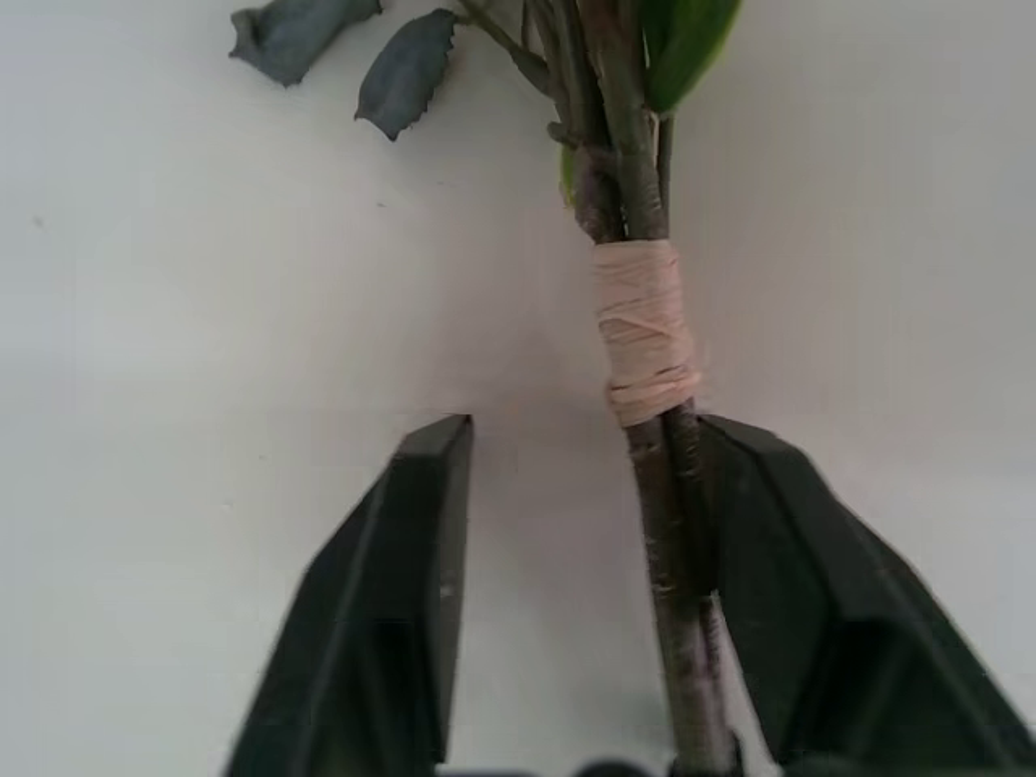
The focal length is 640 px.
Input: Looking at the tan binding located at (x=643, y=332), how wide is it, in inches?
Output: Roughly 0.5 inches.
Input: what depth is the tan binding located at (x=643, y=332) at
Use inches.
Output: Estimated at 3.5 inches.
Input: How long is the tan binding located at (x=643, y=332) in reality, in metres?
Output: Estimated 0.024 metres.
